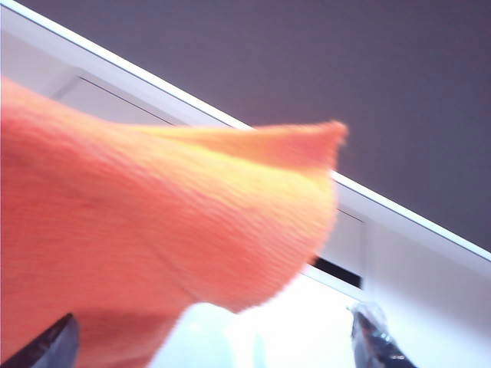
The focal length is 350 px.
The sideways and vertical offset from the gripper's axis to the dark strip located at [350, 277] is 4.5 inches to the right and 8.1 inches down.
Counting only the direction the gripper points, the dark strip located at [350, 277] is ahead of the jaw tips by 8.3 inches.
